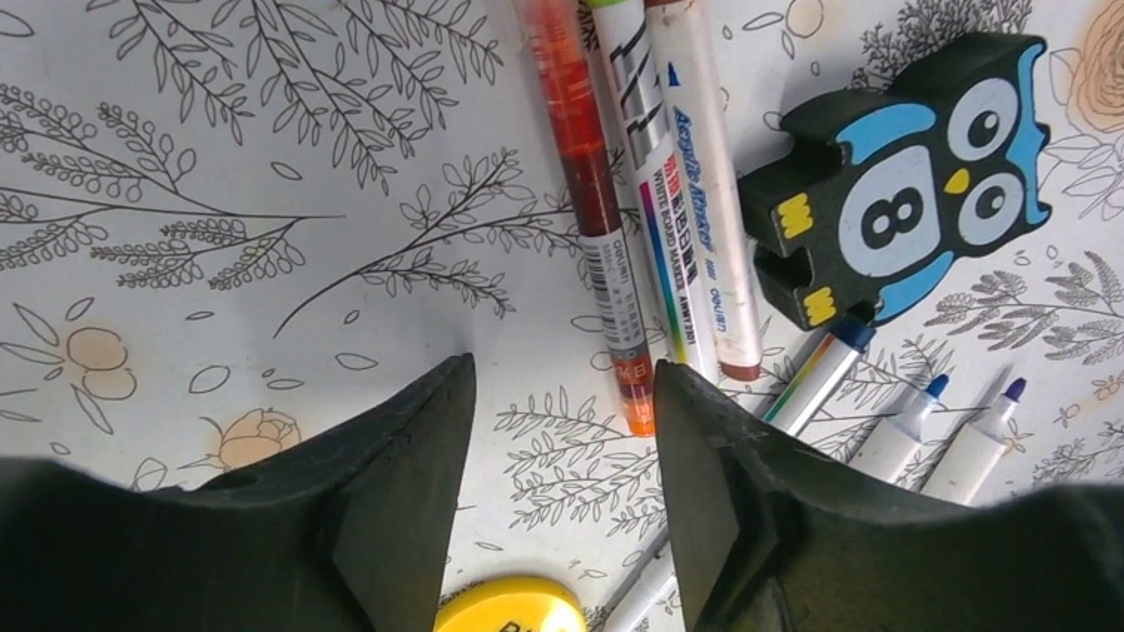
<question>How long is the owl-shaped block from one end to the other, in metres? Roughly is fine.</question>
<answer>0.07 m.</answer>
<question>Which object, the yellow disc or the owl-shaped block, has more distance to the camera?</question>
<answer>The yellow disc.</answer>
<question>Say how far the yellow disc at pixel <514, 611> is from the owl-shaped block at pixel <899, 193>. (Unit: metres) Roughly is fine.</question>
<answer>0.15 m.</answer>
